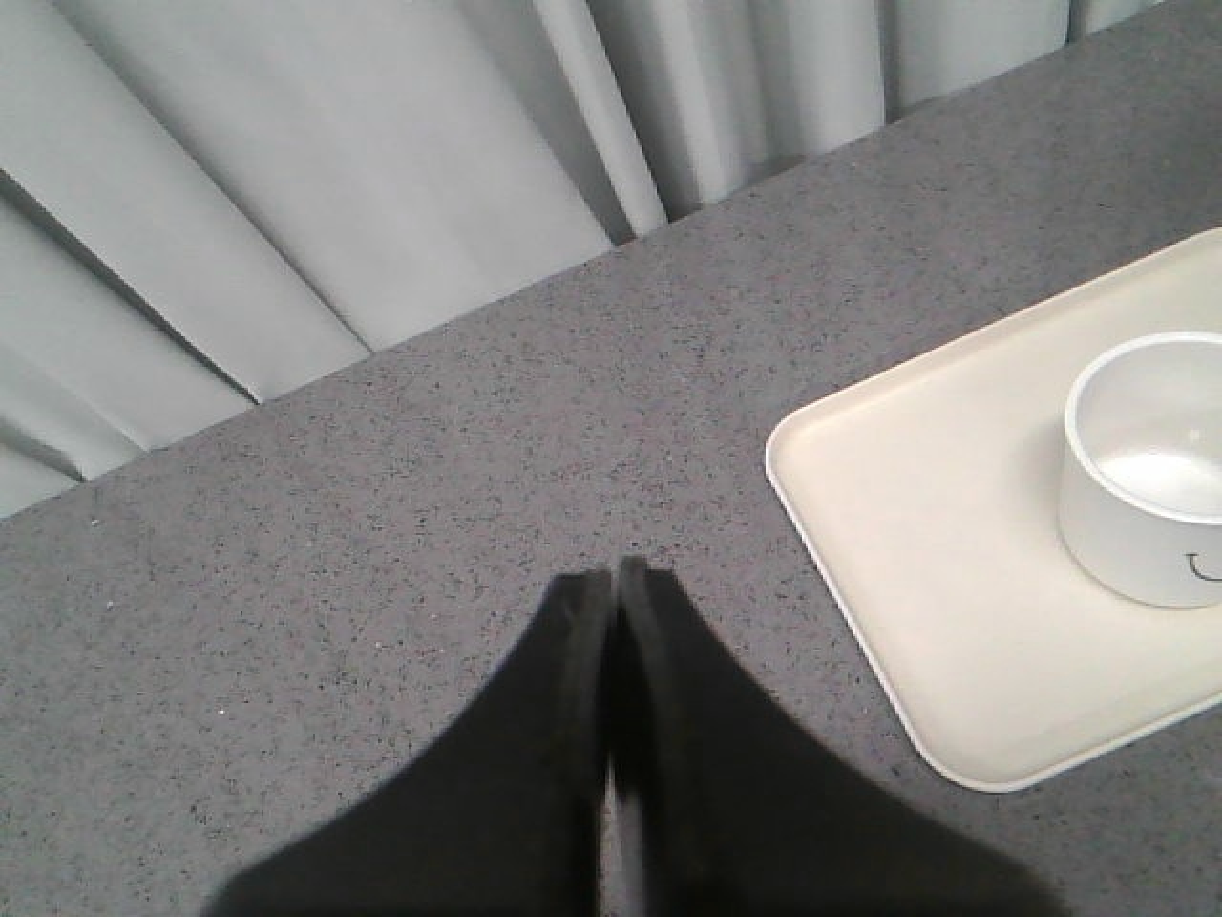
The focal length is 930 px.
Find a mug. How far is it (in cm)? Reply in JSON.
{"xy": [1138, 516], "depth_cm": 36.6}
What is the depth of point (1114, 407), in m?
0.422
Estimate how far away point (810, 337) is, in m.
0.572
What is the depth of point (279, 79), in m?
0.532
